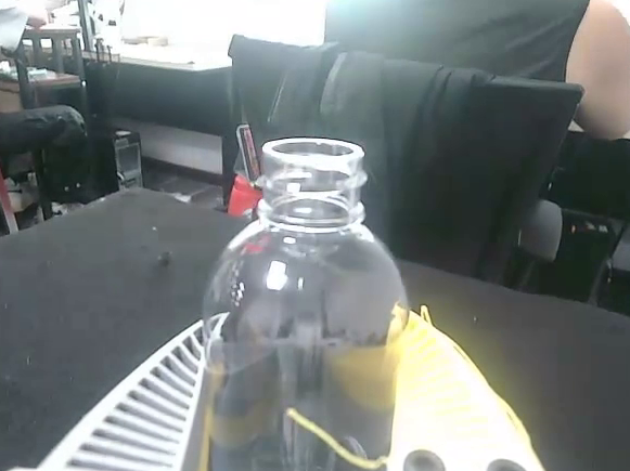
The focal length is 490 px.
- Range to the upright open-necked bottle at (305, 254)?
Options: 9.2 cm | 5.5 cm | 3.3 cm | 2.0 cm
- 9.2 cm
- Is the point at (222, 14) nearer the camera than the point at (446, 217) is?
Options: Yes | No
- No
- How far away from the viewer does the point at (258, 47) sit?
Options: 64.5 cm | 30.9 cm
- 64.5 cm
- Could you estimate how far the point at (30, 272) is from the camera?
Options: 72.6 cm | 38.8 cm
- 38.8 cm
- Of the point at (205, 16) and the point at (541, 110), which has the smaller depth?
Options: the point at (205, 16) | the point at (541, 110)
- the point at (541, 110)
